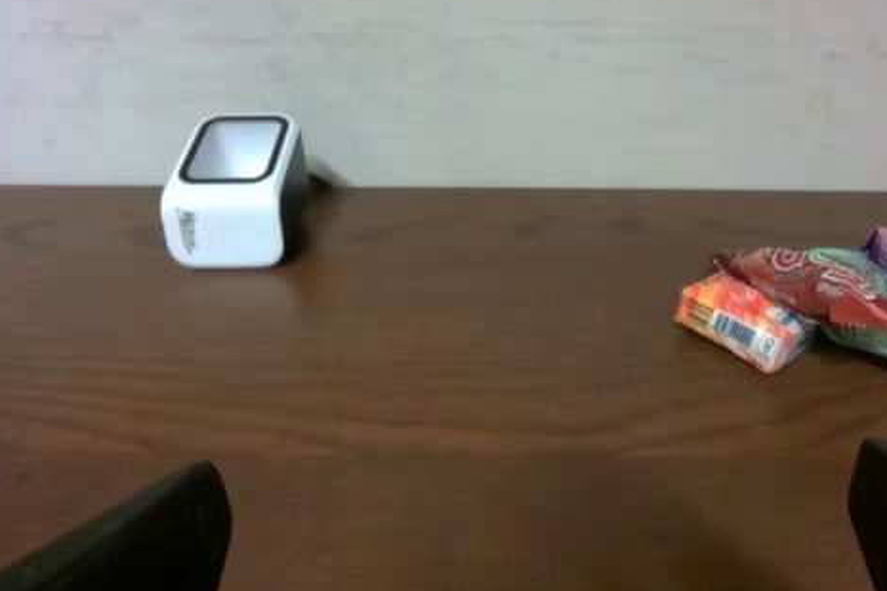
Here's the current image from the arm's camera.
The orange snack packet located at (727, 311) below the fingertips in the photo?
no
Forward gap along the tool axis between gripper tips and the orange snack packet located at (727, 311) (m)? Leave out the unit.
0.274
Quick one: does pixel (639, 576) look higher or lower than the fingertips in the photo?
lower
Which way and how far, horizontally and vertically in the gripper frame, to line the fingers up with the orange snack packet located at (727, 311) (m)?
0.125 right, 0.107 down
